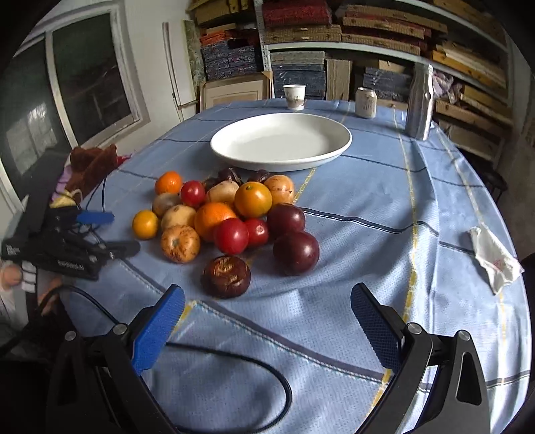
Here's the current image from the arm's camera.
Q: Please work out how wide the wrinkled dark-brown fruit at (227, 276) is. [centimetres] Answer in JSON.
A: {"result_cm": 4.0}
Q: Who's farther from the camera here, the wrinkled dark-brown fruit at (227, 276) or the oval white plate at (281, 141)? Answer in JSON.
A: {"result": "oval white plate"}
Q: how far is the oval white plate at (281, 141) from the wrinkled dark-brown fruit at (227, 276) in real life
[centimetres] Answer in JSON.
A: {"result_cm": 31.4}
